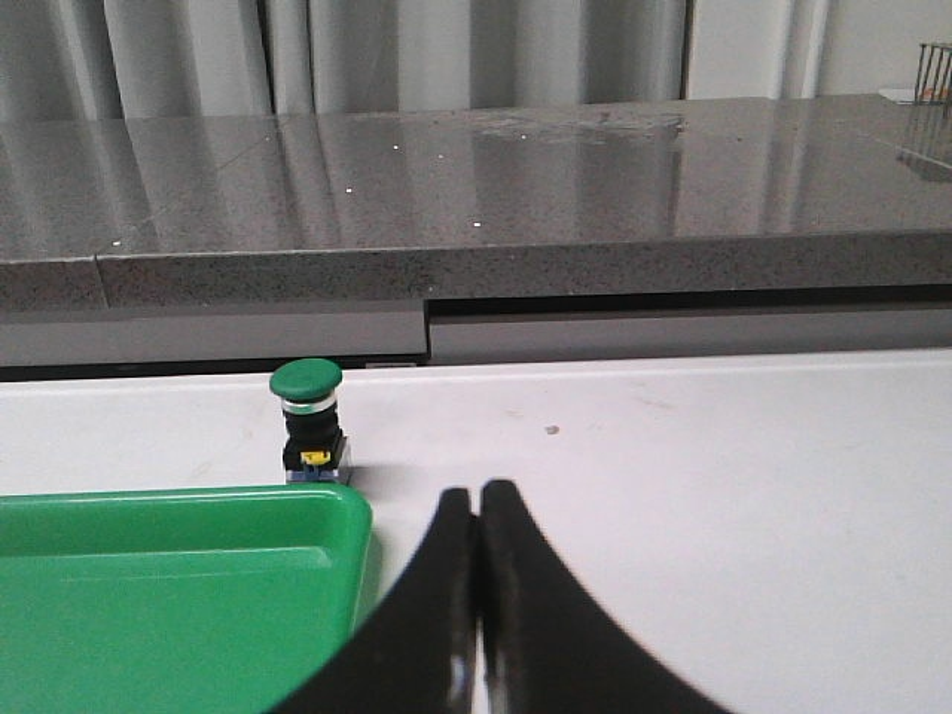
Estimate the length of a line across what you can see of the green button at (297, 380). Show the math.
Real size ~ 3.8 cm
Opposite edges: (269, 380), (341, 380)
Size in pixels = 341 - 269 = 72 px
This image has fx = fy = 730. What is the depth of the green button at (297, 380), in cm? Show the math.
Depth = focal length * real size / size in pixels = 730 * 3.8 / 72 = 38.5 cm
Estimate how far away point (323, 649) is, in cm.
30.0
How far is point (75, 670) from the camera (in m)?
0.321
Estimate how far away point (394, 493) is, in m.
0.425
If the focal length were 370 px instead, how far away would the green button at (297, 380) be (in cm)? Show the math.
Depth = focal length * real size / size in pixels = 370 * 3.8 / 72 = 19.5 cm
